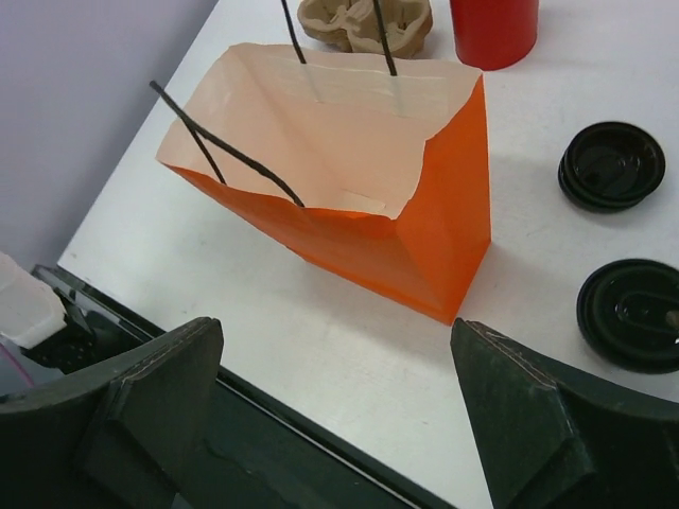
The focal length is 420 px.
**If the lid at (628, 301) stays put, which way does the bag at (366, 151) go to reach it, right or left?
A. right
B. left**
A

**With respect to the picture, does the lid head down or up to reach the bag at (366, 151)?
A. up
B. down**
A

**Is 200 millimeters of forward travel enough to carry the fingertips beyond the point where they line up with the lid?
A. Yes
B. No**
A

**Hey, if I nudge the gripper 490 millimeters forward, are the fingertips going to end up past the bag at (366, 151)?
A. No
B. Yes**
B

